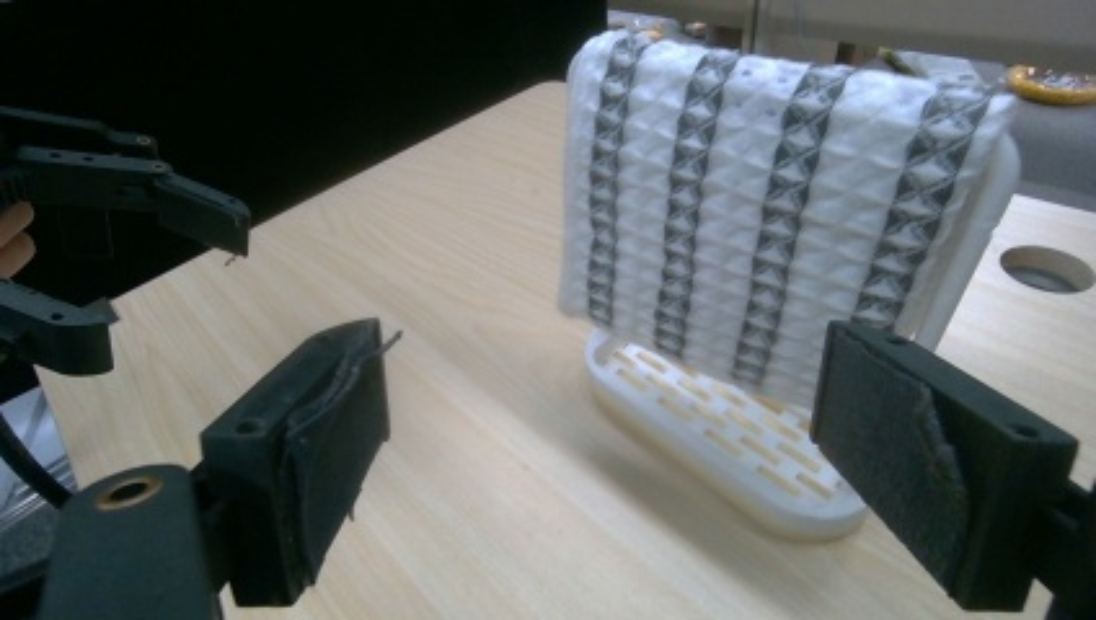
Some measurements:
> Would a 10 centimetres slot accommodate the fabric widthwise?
no
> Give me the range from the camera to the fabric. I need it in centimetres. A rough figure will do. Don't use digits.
eighteen centimetres
